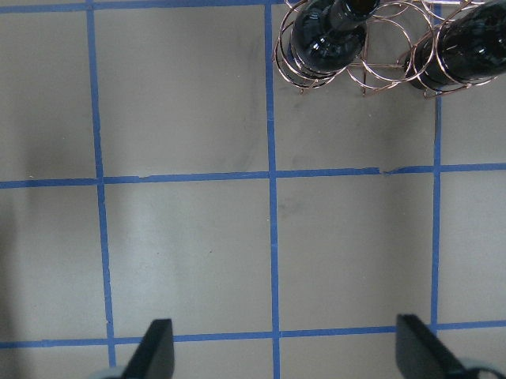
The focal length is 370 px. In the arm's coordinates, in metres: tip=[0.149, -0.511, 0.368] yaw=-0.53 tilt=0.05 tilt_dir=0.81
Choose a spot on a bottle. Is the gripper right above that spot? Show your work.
Bottle: pixel (327, 39)
Where the gripper would land: (260, 219)
Gap right in the image ≈ 0.058 m
Gap up in the image ≈ 0.187 m
Image right, in the arm's axes = (cos(yaw), sin(yaw)) = (cos(-0.53), sin(-0.53)) = (0.863, -0.506)
Image up, in the arm's axes = (-sin(yaw), cos(yaw)) = (0.506, 0.863)
Move = gap right × image right + gap up × image up = 0.058 × (0.863, -0.506) + 0.187 × (0.506, 0.863) = (0.145, 0.132) m
Target = tip + move = (0.149, -0.511) + (0.145, 0.132) = (0.294, -0.379) m
Length of the move = √(0.145² + 0.132²) = 0.196 m
Lined up (within 0.02 m)? 0.196 ≥ 0.02, so no
